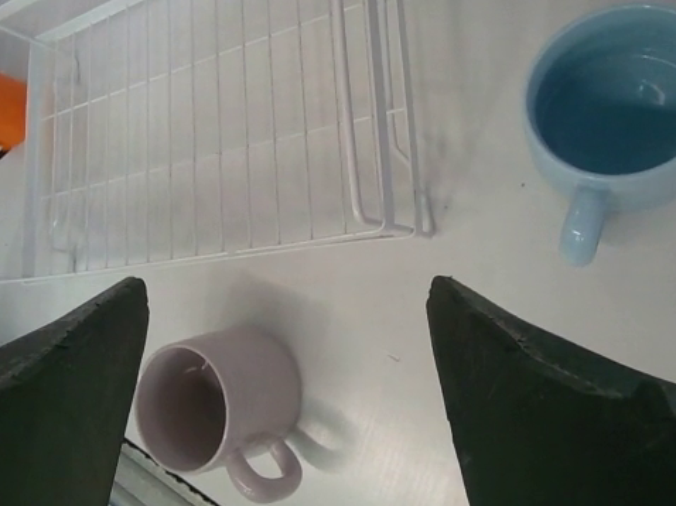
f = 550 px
Does the straight-line distance between the gripper's fingertips and the dish rack at pixel 221,108 exceed 20 inches?
(A) No (B) Yes
-> (A)
From the viewpoint of the camera, is the light blue cup at pixel 628,91 to the right or left of the dish rack at pixel 221,108?
(A) right (B) left
-> (A)
If the dish rack at pixel 221,108 were pushed to the light blue cup at pixel 628,91, would it move closer to the viewer or farther from the viewer?
(A) farther (B) closer
-> (B)
